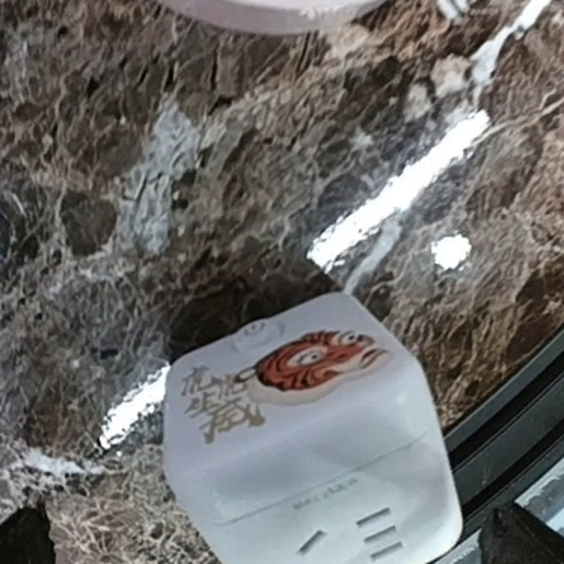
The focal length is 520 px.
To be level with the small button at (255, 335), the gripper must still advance 49 millimetres.
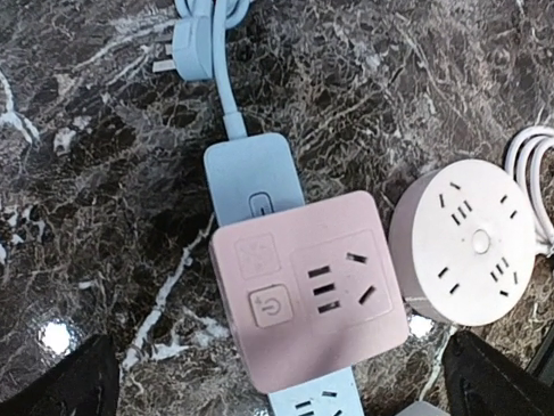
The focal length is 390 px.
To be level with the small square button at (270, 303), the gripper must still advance 26 millimetres.
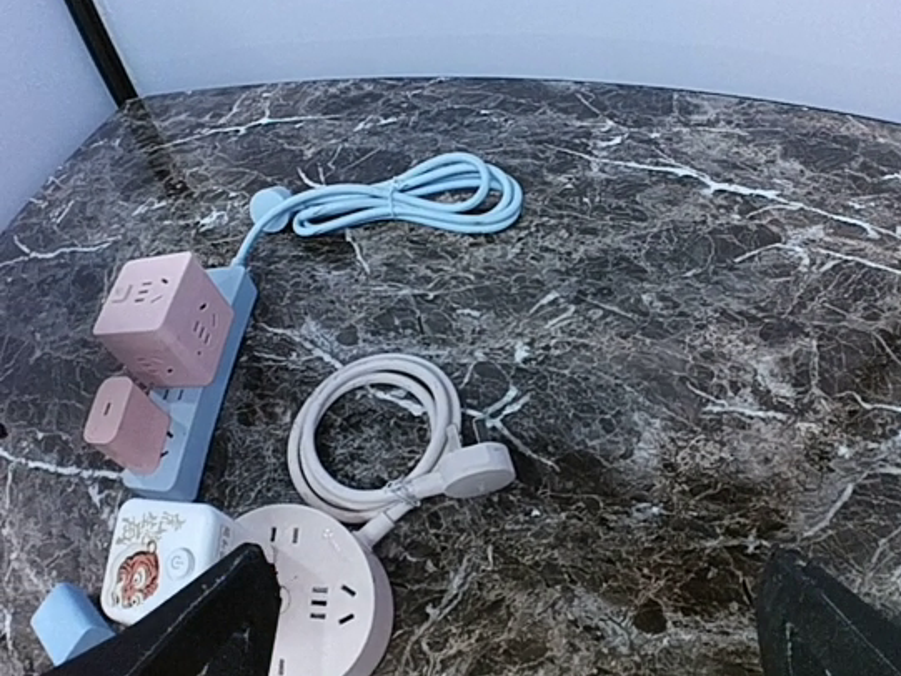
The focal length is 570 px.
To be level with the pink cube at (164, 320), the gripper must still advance 176 millimetres.
